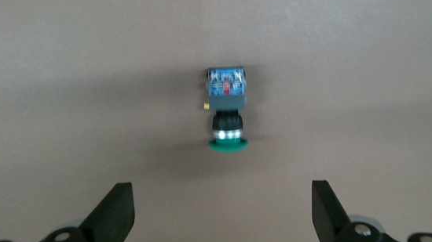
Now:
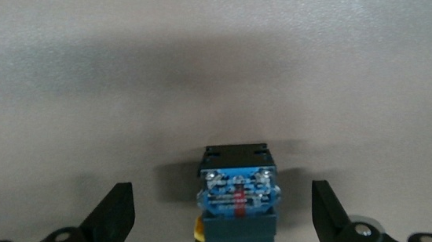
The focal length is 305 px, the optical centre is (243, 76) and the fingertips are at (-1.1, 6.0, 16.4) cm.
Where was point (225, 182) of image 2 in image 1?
[219, 77]
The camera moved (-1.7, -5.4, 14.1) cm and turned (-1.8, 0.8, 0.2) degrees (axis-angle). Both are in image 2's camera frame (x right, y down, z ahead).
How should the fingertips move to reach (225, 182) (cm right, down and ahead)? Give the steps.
Same point in image 1: (219, 77)
Lens distortion: small
Without the rotation = (219, 77) rotated by (1.8, -0.8, -0.2) degrees = (215, 68)
Disparity in y = 68 − 182 = -114 px
Pixels from centre = 68 − 76 = -8 px
Depth = (focal length × move down − pixels from centre × move ahead) ÷ disparity = (305 × (-5.4) − (-8) × 14.1) ÷ (-114) = (-1647 − (-112.8)) ÷ (-114) = -1534.2 ÷ (-114) = 13.5 cm
Right of the camera = (x − centre x) × depth ÷ focal length = (225 − 243) × 13.5 ÷ 305 = -0.8 cm
Down from the camera = (y − centre y) × depth ÷ focal length = (182 − 76) × 13.5 ÷ 305 = 4.7 cm
Offset = (right, down, depth) − fingertips = (-0.8, 4.7, 13.5) − (-1.1, 6.0, 16.4) = (0.3, -1.3, -2.9) cm
Between the fingers? maybe
